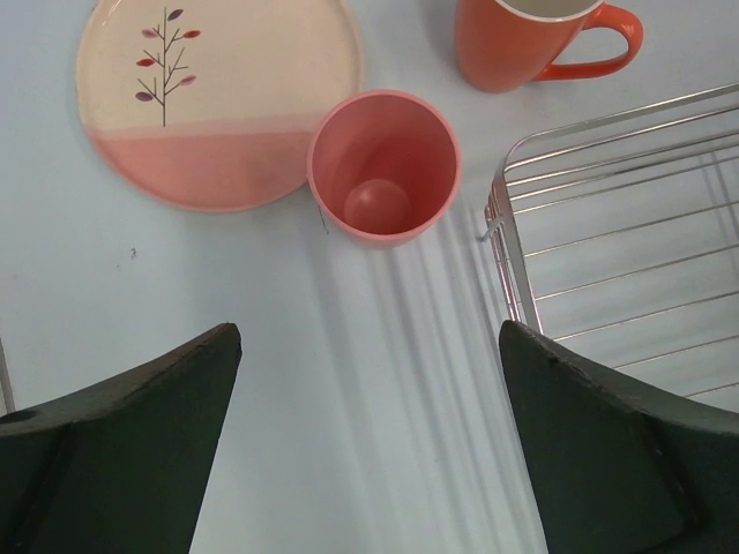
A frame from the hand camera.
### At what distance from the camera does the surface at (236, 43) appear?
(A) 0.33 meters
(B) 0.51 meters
A

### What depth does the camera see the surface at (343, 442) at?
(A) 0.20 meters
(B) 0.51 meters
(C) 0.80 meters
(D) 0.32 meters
D

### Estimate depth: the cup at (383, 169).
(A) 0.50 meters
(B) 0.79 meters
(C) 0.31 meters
C

